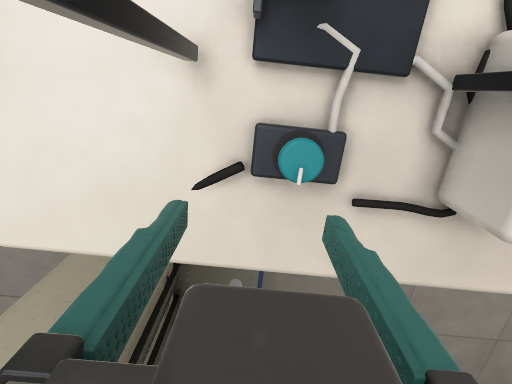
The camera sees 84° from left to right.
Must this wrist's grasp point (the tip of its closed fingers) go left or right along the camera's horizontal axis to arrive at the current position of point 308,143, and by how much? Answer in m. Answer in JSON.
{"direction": "right", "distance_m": 0.051}

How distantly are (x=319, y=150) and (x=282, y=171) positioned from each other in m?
0.04

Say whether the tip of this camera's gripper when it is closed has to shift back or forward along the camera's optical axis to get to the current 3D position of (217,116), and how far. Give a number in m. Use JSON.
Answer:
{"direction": "forward", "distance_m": 0.141}

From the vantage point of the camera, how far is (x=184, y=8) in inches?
10.79

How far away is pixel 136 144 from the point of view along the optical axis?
32.1cm

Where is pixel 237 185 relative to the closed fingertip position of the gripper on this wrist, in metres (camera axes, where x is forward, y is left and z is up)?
(0.169, 0.022, 0.025)

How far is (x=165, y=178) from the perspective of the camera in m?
0.34

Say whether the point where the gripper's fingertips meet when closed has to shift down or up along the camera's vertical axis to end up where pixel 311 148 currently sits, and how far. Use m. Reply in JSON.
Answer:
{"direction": "up", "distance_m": 0.060}

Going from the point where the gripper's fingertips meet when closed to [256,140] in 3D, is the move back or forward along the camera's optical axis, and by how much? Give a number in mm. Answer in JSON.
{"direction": "forward", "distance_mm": 136}

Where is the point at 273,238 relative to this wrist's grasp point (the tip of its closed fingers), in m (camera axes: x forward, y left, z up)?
(0.193, -0.022, -0.043)

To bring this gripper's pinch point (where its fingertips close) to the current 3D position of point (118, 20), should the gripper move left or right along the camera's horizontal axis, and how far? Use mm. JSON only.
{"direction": "left", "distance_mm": 59}

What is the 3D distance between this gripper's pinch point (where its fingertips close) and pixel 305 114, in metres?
0.18

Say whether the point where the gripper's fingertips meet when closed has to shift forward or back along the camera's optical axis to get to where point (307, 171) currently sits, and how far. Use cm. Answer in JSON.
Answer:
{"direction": "forward", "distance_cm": 11.6}

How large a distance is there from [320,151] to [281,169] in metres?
0.04

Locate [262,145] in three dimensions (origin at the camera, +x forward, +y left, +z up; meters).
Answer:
(0.305, -0.007, 0.050)

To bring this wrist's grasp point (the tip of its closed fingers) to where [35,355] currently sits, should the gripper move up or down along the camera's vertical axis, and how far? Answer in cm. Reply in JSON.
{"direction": "down", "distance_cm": 2.0}

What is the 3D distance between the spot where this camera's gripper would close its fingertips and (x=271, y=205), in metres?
0.18

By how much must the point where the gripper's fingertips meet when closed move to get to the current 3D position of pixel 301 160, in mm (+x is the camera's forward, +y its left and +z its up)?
(112, -45, 48)

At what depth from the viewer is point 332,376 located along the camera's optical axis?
0.113 feet

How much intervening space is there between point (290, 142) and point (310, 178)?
0.138 feet
